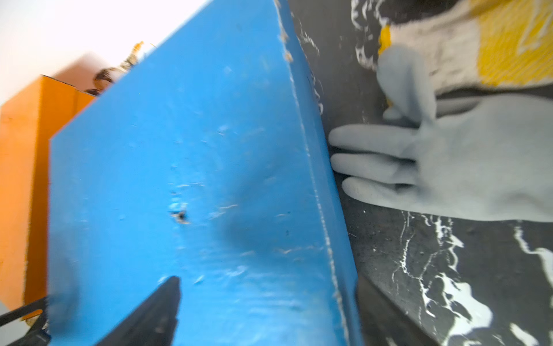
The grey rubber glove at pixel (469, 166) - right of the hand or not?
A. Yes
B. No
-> A.
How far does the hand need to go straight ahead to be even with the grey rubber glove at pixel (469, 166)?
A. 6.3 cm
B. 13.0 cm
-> A.
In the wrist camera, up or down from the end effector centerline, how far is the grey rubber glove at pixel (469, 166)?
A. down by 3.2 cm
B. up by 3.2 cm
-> B.
